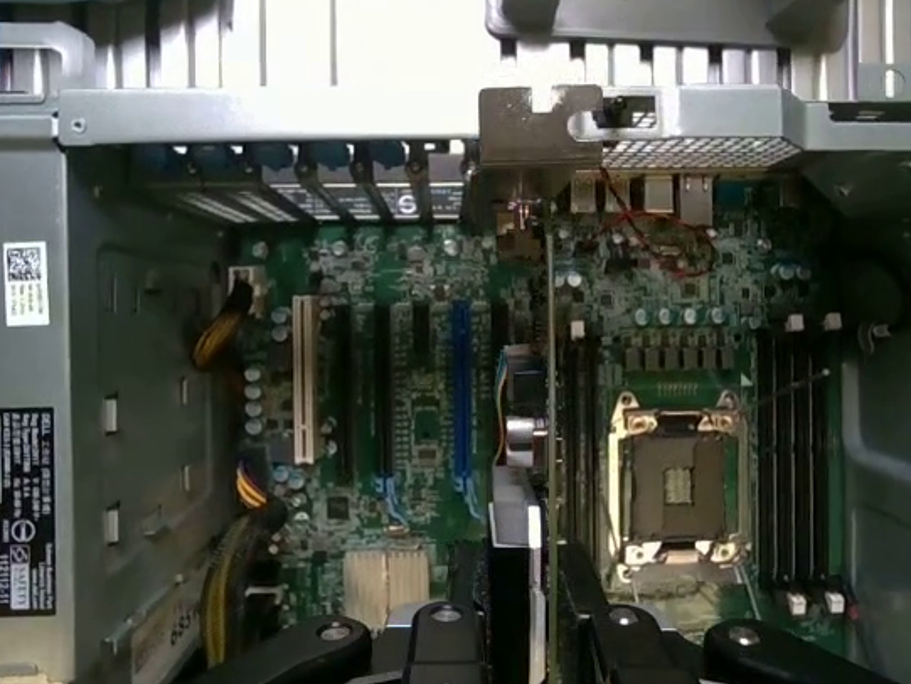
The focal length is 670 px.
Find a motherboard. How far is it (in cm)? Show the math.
Location: (384, 339)
Edge pixels: (238, 432), (837, 413)
Apparent size = sqrt((837 - 238)^2 + (432 - 413)^2) = 599 px
True size: about 32.3 cm
Distance = focal length * true size / apparent size = 670 * 32.3 / 599 = 36.1 cm
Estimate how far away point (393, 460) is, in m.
0.349
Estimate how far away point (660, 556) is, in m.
0.352
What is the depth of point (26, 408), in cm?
20.0
